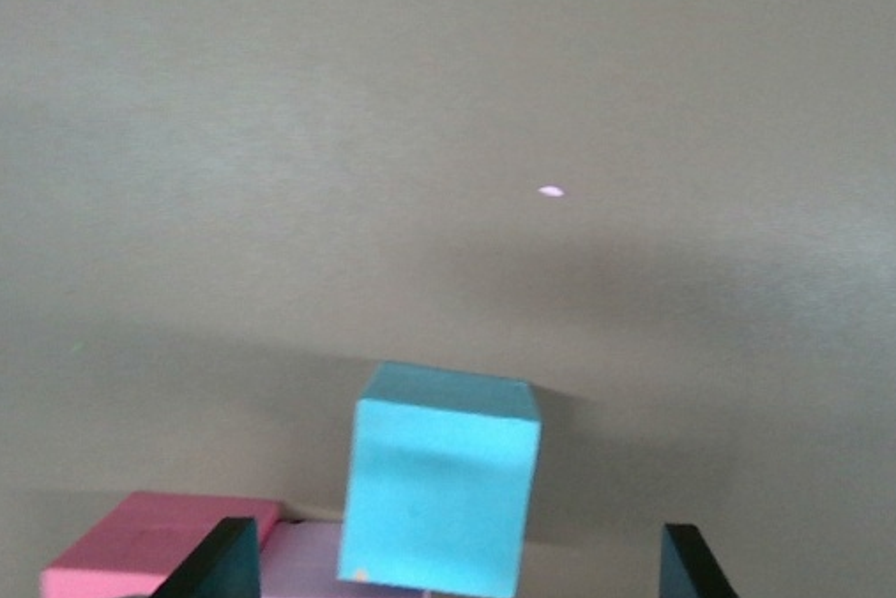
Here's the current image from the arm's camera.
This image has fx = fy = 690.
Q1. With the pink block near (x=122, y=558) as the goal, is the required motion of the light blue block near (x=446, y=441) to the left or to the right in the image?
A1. Left

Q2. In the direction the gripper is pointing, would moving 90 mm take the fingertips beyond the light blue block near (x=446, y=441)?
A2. Yes

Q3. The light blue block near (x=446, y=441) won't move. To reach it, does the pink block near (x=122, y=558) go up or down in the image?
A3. Up

